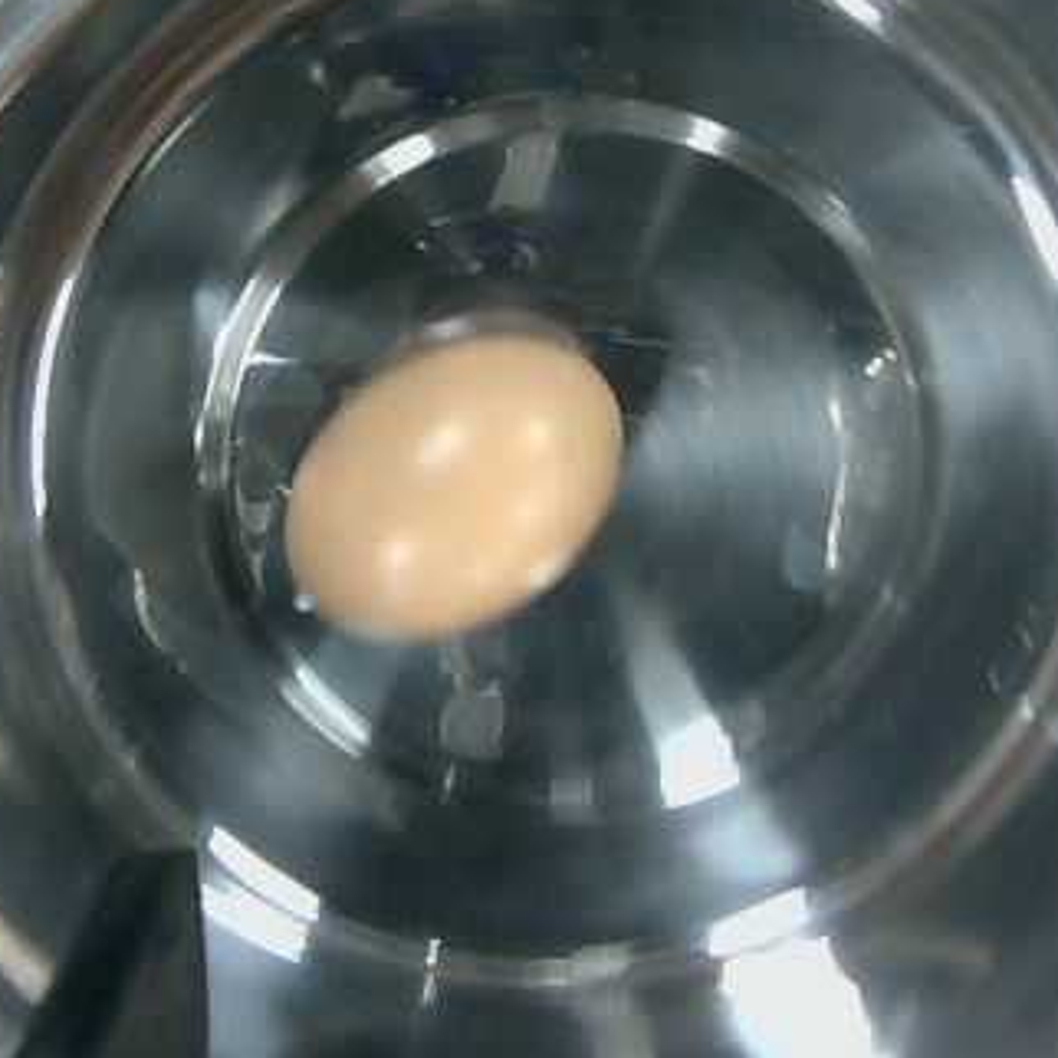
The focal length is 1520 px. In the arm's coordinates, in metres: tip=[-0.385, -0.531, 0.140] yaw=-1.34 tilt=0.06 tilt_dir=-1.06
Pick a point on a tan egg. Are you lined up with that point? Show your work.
Tan egg: at (451, 494)
Going straight down, the gripper lands at: (574, 592)
Error right in the picture: about -0.021 m
Error up in the picture: about 0.027 m
Picture right, in the arm's axes = (cos(yaw), sin(yaw)) = (cos(-1.34), sin(-1.34)) = (0.229, -0.973)
Picture up, in the arm's axes = (-sin(yaw), cos(yaw)) = (0.973, 0.229)
Move = error right * picture right + error up * picture up = -0.021 * (0.229, -0.973) + 0.027 * (0.973, 0.229) = (0.021, 0.027) m
Target = tip + move = (-0.385, -0.531) + (0.021, 0.027) = (-0.364, -0.504) m
Length of the move = sqrt(0.021^2 + 0.027^2) = 0.034 m
Lined up (within 0.02 m)? 0.034 >= 0.02, so no
